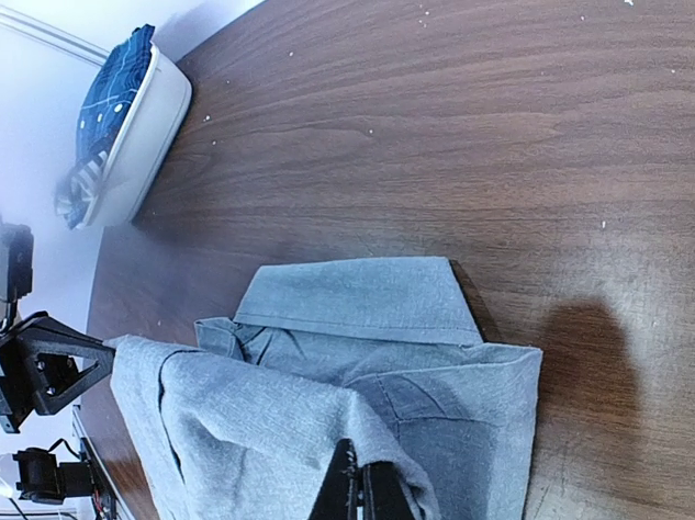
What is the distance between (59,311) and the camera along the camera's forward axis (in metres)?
0.580

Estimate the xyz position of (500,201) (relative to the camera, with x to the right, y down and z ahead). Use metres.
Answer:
(0.072, -0.028, 0.165)

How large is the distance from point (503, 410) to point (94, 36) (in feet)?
2.810

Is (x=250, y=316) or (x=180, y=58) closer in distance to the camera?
(x=250, y=316)

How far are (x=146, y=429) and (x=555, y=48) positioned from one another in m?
0.331

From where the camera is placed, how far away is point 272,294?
23.4 cm

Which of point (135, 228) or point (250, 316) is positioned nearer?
point (250, 316)

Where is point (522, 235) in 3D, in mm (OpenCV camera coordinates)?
(79, -11, 156)

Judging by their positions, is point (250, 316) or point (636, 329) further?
point (250, 316)

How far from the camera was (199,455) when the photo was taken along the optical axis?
0.169 m

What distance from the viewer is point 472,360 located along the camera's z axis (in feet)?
0.486

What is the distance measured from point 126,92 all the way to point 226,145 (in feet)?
0.701

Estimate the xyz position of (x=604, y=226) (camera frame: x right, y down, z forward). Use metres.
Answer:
(0.109, -0.014, 0.132)

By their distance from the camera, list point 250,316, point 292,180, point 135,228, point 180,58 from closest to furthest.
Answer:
point 250,316
point 292,180
point 135,228
point 180,58

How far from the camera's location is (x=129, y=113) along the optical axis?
1.194ft

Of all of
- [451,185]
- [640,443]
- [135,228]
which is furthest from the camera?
[135,228]

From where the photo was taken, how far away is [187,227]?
358mm

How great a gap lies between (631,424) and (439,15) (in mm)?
258

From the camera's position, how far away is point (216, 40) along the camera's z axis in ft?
1.490

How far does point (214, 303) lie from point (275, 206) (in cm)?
9.9

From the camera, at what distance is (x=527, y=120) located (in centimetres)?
16.2

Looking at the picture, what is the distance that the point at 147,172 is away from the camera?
436 millimetres

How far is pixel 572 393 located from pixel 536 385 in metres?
0.017
